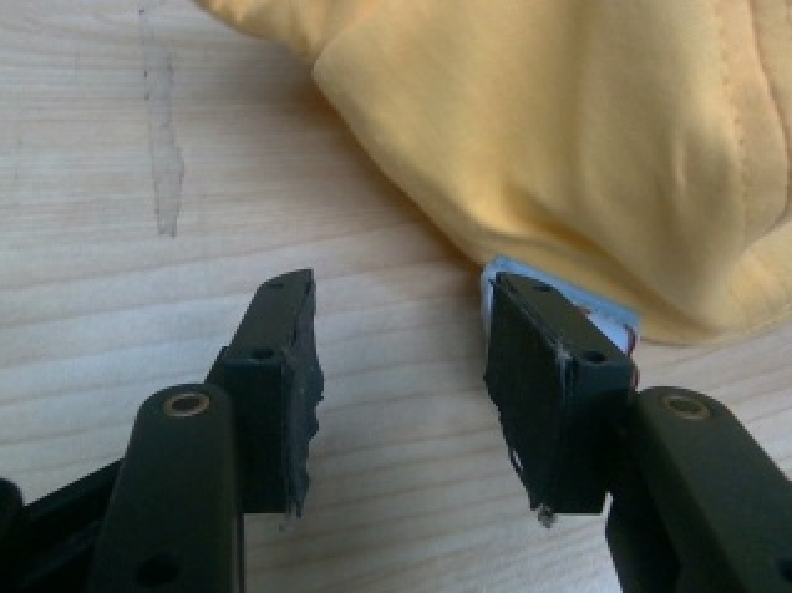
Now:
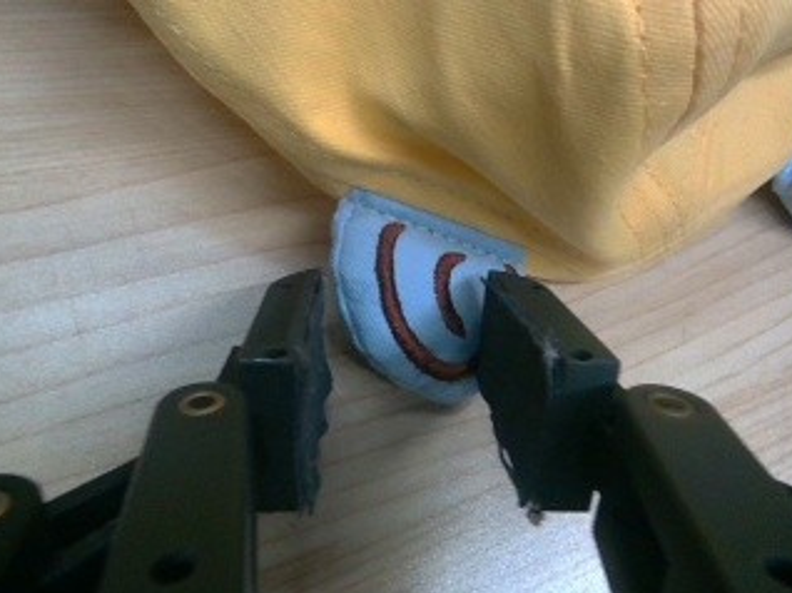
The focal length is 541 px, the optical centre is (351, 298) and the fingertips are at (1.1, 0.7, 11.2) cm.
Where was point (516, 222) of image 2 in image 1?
[633, 291]
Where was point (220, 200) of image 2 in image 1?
[391, 255]
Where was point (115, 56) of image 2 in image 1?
[310, 138]
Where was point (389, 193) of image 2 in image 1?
[526, 260]
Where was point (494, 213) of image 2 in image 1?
[614, 282]
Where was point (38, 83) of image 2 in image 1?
[253, 157]
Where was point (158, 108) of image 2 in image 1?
[343, 179]
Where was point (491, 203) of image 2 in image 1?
[613, 274]
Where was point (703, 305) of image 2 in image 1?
out of view
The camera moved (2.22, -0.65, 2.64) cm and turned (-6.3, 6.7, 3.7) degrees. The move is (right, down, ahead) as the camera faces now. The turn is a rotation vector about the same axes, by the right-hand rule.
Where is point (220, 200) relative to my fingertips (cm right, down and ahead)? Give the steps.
Same point in image 1: (391, 255)
Lens distortion: small
Without the rotation = (391, 255) rotated by (6.3, -6.7, -3.7) degrees = (323, 194)
Shift in x = 323 - 220 = 103 px
Pixels from centre = 323 - 351 = -28 px
Depth = (focal length × move right - pixels from centre × move ahead) / shift = (541 × 2.22 - (-28) × 2.64) / 103 = (1201.02 - (-73.92)) / 103 = 1274.94 / 103 = 12.4 cm
Right of the camera = (x - centre x) × depth / focal length = (220 - 351) × 12.4 / 541 = -3.0 cm
Down from the camera = (y - centre y) × depth / focal length = (200 - 298) × 12.4 / 541 = -2.2 cm
Offset = (right, down, depth) - fingertips = (-3.0, -2.2, 12.4) - (1.1, 0.7, 11.2) = (-4.1, -2.9, 1.2) cm
Between the fingers? no
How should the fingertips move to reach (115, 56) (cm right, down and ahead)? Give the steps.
Same point in image 1: (310, 138)
Lens distortion: small
Without the rotation = (310, 138) rotated by (6.3, -6.7, -3.7) degrees = (230, 73)
Shift in x = 230 - 115 = 115 px
Pixels from centre = 230 - 351 = -121 px
Depth = (focal length × move right - pixels from centre × move ahead) / shift = (541 × 2.22 - (-121) × 2.64) / 115 = (1201.02 - (-319.44)) / 115 = 1520.46 / 115 = 13.2 cm
Right of the camera = (x - centre x) × depth / focal length = (115 - 351) × 13.2 / 541 = -5.8 cm
Down from the camera = (y - centre y) × depth / focal length = (56 - 298) × 13.2 / 541 = -5.9 cm
Offset = (right, down, depth) - fingertips = (-5.8, -5.9, 13.2) - (1.1, 0.7, 11.2) = (-6.9, -6.6, 2.0) cm
Between the fingers? no
